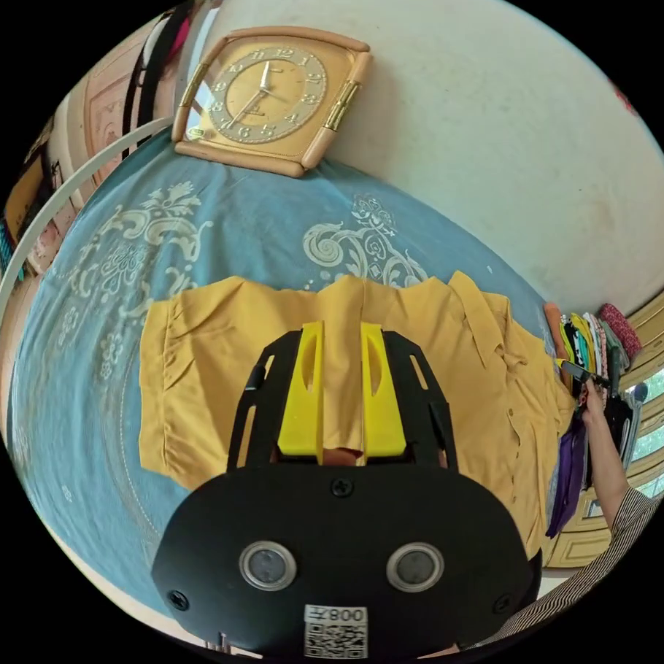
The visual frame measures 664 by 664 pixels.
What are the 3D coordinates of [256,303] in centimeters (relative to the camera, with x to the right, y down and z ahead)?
(-7.4, -2.7, 19.1)

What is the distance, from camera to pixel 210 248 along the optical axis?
8.48 inches

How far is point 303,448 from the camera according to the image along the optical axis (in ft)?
0.20

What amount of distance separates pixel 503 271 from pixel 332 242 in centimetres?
54.1

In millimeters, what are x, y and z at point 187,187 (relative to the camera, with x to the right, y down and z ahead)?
(-243, -238, 242)

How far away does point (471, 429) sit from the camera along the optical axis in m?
0.23

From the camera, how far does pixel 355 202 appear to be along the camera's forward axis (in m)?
0.34

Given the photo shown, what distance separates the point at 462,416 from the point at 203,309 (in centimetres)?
33.6

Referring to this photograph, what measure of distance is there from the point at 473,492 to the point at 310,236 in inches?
12.04

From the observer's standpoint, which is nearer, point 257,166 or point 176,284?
point 176,284

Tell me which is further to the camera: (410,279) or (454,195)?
(454,195)

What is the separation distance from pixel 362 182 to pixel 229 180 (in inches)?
10.85

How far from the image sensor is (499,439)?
23.7 cm

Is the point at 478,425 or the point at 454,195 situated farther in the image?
the point at 454,195

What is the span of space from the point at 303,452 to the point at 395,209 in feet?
1.49

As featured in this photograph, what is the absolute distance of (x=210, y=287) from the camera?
187 mm

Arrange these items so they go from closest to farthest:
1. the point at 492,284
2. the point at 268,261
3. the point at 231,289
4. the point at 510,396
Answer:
the point at 231,289 → the point at 268,261 → the point at 510,396 → the point at 492,284

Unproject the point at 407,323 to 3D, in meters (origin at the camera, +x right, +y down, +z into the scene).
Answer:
(0.100, -0.011, 0.260)

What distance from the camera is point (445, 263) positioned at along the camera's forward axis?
352 millimetres

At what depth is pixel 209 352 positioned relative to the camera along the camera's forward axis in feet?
0.56

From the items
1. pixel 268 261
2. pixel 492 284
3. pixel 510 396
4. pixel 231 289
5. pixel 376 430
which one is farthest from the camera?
pixel 492 284

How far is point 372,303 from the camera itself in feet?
0.80

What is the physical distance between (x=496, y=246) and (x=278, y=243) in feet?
2.08
